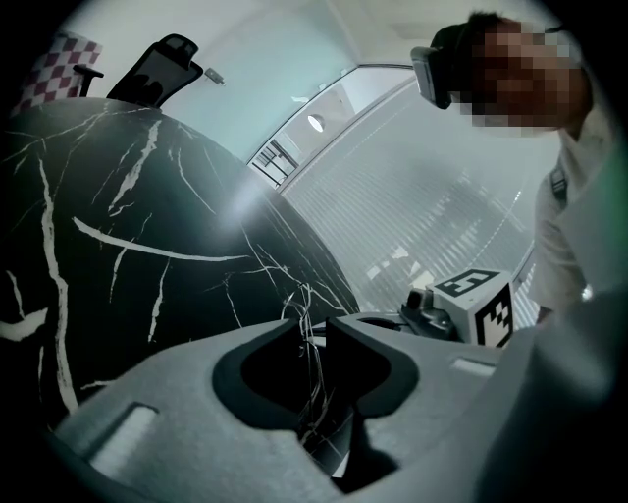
How much extra distance from the camera does point (317,192) have compared with point (409,219) (m)? Answer: 0.257m behind.
Which sits closer to the camera, point (199,270) or point (271,128), in this frame? Answer: Point (199,270), it seems.
How far into the scene is point (258,117), counting from the camera (m)? Answer: I'd estimate 1.183m.
If I'm looking through this camera, how far away is point (326,270) (m)? Answer: I'd estimate 0.382m.
How much distance separates the camera from point (302,131) (m)? Answer: Somewhere near 2.466m.
